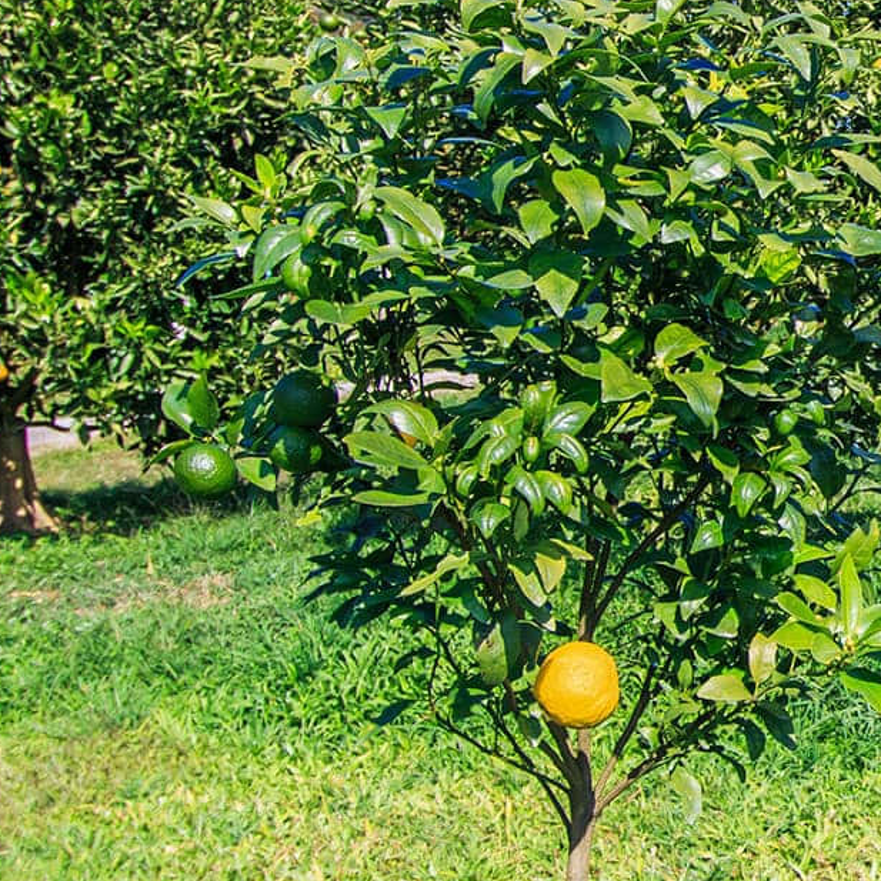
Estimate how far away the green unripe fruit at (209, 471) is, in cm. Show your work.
Endpoints: (173, 471), (238, 471)
True span ≈ 9.2 cm
Span in the image = 238 - 173 = 65 px
Focal length ≈ 1550 px
Depth = focal length * true span / span in the image = 1550 * 9.2 / 65 = 219.4 cm
